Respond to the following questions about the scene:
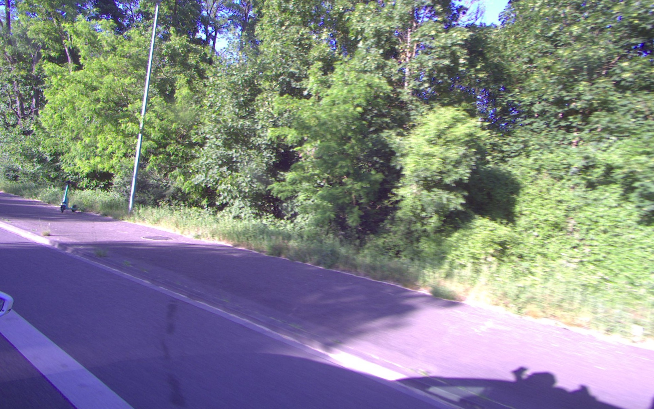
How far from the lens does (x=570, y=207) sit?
30.1 ft

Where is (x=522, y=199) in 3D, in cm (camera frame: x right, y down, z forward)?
(554, -39, 961)

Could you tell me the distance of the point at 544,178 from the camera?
389 inches

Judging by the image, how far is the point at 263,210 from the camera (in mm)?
12686

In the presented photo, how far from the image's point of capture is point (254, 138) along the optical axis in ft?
38.4

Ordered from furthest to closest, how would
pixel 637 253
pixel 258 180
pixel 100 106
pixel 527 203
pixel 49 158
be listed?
1. pixel 49 158
2. pixel 100 106
3. pixel 258 180
4. pixel 527 203
5. pixel 637 253

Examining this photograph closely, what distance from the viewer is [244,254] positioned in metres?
8.71

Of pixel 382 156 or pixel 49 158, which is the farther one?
pixel 49 158

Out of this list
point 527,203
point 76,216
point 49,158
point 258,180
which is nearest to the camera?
point 527,203

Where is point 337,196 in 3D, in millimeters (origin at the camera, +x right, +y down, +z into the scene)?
(222, -422, 8783)

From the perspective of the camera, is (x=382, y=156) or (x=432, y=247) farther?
(x=382, y=156)

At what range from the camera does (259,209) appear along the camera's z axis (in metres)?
12.8

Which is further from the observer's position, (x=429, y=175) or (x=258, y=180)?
(x=258, y=180)

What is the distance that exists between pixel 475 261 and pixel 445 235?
1.03m

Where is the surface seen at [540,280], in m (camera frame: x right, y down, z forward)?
(4.09, 1.23, 6.48)

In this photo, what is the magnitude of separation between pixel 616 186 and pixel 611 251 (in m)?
1.76

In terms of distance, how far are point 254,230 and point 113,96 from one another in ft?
36.7

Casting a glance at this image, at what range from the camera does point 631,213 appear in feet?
25.8

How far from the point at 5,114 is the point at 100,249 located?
2752 cm

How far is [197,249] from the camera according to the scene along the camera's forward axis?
870cm

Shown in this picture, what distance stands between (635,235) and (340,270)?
6787mm

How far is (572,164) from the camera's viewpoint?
9372mm

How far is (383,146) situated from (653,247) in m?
6.40
